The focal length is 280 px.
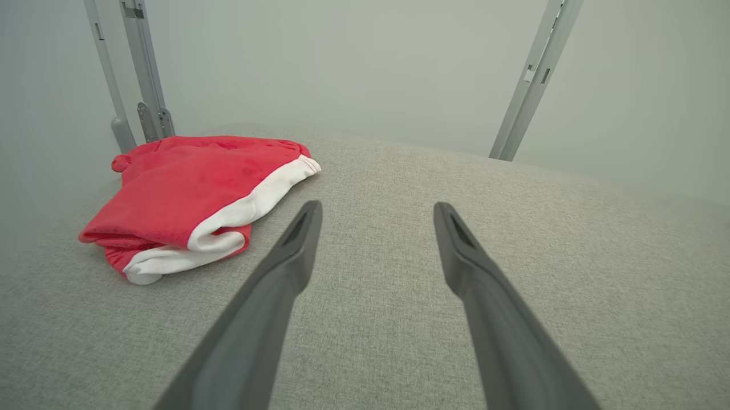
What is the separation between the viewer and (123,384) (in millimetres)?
152

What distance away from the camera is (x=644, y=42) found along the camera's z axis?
0.605 metres

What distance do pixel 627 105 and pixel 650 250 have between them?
0.590 metres

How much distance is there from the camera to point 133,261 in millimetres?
185

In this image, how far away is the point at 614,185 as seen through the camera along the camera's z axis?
455 mm

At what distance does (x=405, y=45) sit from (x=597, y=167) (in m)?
0.644

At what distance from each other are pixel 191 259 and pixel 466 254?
0.198 metres

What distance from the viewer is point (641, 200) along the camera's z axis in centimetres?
41.3

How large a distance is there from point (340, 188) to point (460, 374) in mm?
212

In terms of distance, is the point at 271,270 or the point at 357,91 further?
the point at 357,91

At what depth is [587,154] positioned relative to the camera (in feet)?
2.482

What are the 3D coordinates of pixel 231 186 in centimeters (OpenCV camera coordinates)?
(-11.7, -0.7, 24.1)

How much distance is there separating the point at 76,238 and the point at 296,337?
0.722 feet

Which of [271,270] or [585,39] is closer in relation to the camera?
[271,270]

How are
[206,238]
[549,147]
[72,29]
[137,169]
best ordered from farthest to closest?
[549,147] → [72,29] → [137,169] → [206,238]

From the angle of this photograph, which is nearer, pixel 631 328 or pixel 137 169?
pixel 631 328

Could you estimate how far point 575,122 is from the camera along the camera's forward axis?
2.355ft

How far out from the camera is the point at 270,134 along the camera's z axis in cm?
44.8

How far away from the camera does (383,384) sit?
0.555 feet

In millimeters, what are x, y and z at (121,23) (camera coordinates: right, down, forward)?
(-612, -431, 658)

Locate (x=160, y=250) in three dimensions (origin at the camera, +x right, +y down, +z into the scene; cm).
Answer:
(-14.4, 4.0, 19.0)

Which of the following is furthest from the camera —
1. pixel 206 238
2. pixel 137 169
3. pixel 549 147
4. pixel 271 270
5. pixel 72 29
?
pixel 549 147

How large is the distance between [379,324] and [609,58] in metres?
0.828
